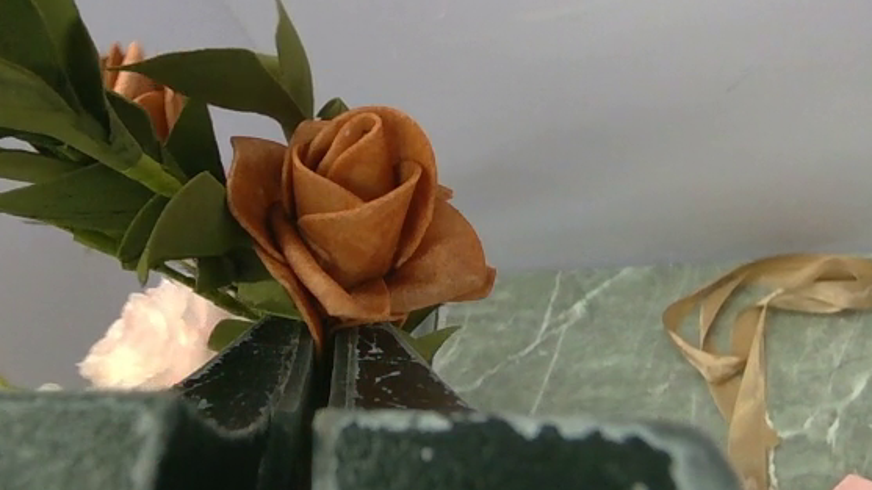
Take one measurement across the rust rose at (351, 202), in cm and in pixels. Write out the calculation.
Real size ≈ 3.4 cm
Edges: (328, 121), (385, 319)
Size in the image = √((385 − 328)² + (319 − 121)²) = 206 px
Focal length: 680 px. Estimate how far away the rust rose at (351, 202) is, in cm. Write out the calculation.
Distance from the camera = focal length × real size / size in the image = 680 × 3.4 / 206 = 11.2 cm
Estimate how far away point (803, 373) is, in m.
0.533
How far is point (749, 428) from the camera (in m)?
0.519
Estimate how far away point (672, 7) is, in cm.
41.9
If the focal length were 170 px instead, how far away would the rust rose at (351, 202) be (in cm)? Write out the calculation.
Distance from the camera = focal length × real size / size in the image = 170 × 3.4 / 206 = 2.8 cm
